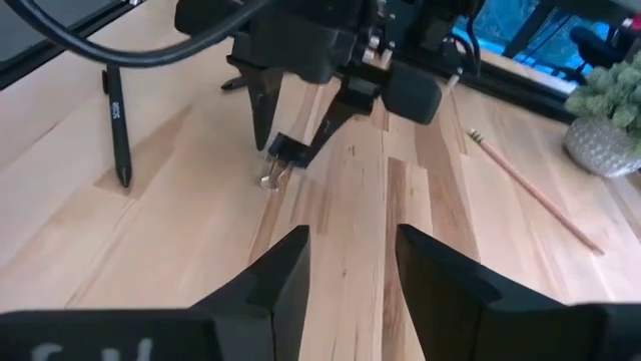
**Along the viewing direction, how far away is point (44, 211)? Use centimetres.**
20 cm

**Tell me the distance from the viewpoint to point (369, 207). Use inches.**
11 in

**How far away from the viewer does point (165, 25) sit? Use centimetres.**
36 cm

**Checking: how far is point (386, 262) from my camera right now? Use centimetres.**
25 cm

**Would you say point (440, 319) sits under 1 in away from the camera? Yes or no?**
No

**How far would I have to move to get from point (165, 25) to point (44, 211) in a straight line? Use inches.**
10 in

